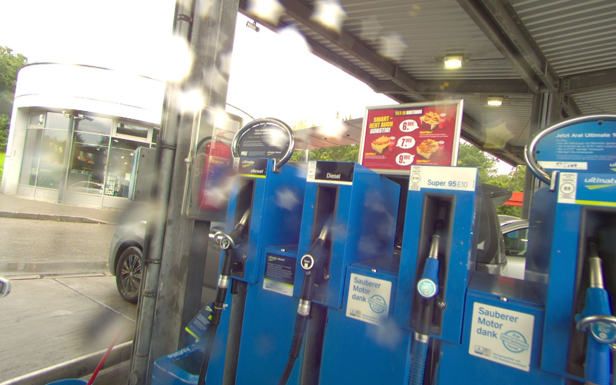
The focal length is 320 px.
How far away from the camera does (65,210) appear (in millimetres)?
10704

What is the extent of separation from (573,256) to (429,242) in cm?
110

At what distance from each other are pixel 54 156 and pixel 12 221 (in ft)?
39.7

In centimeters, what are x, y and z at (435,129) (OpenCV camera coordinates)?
(53, -29, 135)

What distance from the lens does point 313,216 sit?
1.66m

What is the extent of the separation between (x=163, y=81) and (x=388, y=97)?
1.63m

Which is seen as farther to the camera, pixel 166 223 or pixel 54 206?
pixel 54 206

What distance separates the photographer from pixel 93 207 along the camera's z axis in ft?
42.5

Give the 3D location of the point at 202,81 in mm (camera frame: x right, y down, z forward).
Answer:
(-685, -735, 2029)

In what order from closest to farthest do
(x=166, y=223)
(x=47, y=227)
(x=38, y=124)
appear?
(x=166, y=223)
(x=47, y=227)
(x=38, y=124)

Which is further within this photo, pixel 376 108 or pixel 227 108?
pixel 227 108

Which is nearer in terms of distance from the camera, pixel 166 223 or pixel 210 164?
pixel 210 164

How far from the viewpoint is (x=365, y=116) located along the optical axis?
4.24ft

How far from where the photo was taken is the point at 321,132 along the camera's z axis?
13.8 metres

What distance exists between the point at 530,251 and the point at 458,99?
711 millimetres

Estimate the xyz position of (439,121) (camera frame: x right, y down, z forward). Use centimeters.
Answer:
(55, -33, 135)

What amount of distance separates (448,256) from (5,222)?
10355 mm

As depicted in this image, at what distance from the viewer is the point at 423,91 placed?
4.23ft

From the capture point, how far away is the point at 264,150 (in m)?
1.47

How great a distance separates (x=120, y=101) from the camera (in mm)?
12774

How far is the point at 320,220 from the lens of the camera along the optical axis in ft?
5.73

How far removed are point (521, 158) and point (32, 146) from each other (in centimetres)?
2244

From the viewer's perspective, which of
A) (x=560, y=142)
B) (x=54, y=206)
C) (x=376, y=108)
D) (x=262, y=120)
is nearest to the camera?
(x=376, y=108)
